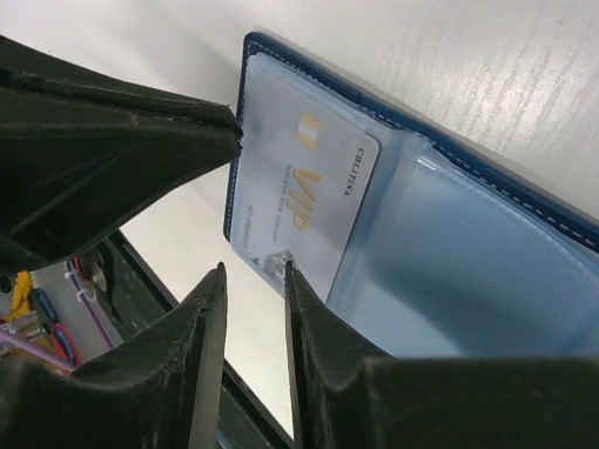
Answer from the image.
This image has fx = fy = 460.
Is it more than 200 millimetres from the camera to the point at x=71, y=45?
yep
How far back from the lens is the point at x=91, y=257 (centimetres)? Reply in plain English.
The point at x=91, y=257 is at a depth of 43.8 centimetres.
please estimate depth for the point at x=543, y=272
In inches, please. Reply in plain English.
The range from the camera to the point at x=543, y=272 is 4.4 inches.
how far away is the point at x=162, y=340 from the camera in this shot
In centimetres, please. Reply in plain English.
The point at x=162, y=340 appears at a camera distance of 8.8 centimetres.
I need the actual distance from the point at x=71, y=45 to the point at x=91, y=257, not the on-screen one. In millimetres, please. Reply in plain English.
The direct distance between the point at x=71, y=45 and the point at x=91, y=257 works out to 207 millimetres.
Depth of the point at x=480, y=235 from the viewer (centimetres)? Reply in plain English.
Looking through the camera, the point at x=480, y=235 is about 12.1 centimetres away.
